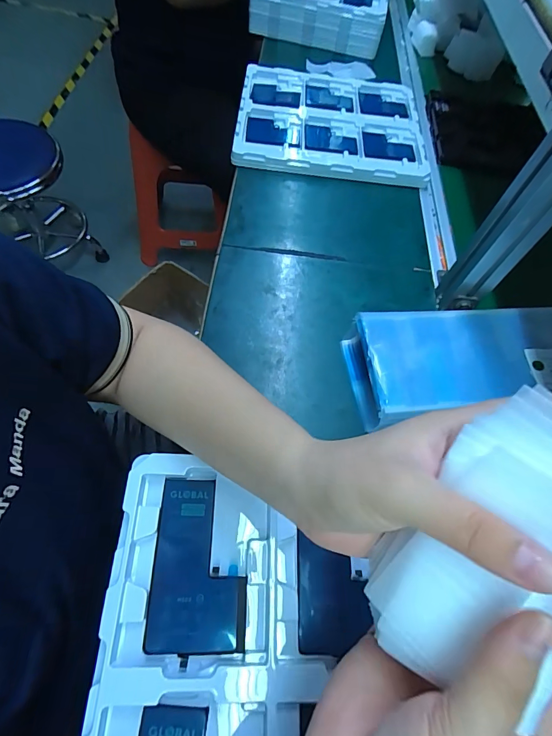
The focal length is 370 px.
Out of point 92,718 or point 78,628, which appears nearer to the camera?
point 92,718

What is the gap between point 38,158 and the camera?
1.12m

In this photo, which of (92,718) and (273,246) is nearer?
(92,718)

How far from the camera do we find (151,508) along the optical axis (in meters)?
0.28

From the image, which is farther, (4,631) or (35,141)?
(35,141)

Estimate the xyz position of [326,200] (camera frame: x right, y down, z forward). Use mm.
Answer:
(78, -258, 569)

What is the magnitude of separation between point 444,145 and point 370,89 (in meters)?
0.18

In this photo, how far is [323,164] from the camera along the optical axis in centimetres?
58.9

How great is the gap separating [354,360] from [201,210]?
125.5 centimetres

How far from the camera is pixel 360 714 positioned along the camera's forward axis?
166 mm

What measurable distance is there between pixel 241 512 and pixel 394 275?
1.220 feet

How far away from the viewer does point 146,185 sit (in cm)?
113.4

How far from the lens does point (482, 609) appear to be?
149 millimetres

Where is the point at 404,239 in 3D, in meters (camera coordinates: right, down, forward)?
(0.187, -0.187, 0.539)

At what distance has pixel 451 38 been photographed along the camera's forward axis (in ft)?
2.57

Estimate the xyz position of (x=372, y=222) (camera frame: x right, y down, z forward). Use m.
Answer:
(0.143, -0.214, 0.547)

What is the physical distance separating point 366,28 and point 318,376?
77.6 centimetres

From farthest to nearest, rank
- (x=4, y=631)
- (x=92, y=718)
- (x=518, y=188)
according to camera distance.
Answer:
(x=518, y=188) > (x=92, y=718) > (x=4, y=631)

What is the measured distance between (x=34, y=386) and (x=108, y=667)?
17.7cm

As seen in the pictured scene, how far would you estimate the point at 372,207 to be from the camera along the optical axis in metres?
0.56

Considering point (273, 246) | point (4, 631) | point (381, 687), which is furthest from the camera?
point (273, 246)

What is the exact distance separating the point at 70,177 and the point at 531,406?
6.109 feet

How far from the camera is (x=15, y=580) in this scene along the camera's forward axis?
20.4 centimetres
